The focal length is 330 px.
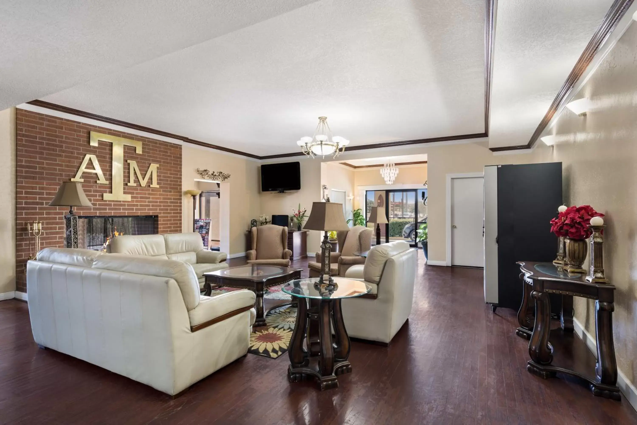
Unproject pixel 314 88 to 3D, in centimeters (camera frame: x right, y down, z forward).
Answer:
(-5, -153, 414)

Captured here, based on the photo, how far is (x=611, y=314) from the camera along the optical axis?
2.33 m

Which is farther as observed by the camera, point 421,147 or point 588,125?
point 421,147

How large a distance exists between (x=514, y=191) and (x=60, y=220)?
20.2 ft

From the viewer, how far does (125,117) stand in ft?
17.8

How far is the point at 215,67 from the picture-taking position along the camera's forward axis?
353 cm

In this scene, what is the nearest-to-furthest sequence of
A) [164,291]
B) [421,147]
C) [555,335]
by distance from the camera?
[164,291] < [555,335] < [421,147]

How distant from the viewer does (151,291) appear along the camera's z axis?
2105 millimetres

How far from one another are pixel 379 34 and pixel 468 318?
10.1 feet

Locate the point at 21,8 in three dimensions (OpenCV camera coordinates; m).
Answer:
(-1.79, -1.23, 2.01)

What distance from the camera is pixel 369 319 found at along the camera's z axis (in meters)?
3.03

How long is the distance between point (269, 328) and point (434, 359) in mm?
1632

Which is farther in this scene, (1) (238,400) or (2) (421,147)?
(2) (421,147)

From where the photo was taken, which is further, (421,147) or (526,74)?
(421,147)

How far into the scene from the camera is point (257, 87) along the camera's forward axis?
13.4 feet

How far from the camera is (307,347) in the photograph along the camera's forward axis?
2531 mm

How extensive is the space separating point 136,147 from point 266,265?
3564 millimetres

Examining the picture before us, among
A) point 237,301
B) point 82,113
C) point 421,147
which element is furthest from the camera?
point 421,147

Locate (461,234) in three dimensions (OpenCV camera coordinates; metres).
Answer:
(2.98, 0.46, 6.98)

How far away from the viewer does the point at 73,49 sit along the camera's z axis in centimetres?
252

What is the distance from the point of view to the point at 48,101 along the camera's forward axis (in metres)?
4.60

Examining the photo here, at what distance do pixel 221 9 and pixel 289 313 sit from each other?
3083 millimetres

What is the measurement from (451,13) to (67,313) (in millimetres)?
3769
